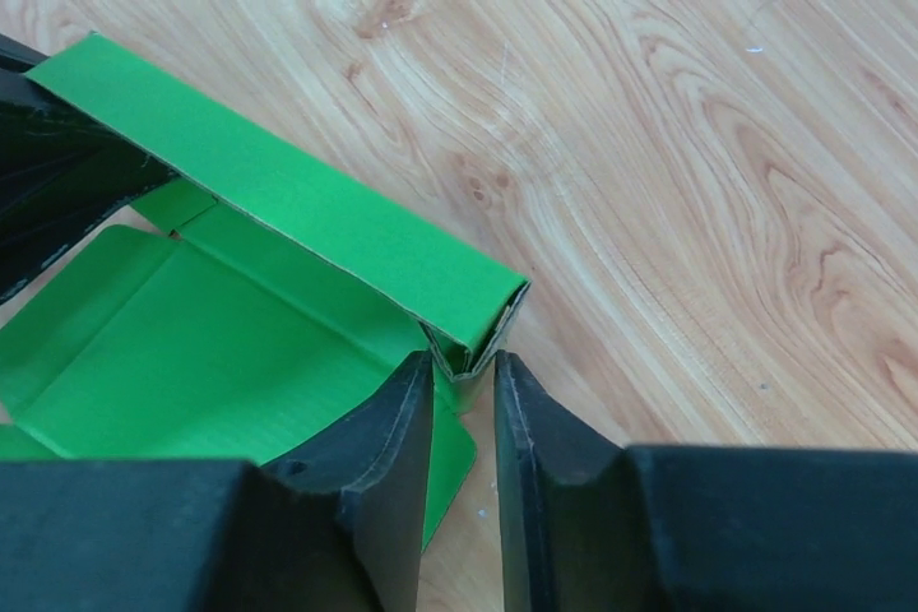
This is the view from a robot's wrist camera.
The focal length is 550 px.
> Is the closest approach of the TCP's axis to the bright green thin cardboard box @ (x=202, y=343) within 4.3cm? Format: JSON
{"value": false}
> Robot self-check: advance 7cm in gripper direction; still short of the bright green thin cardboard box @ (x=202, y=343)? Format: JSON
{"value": false}
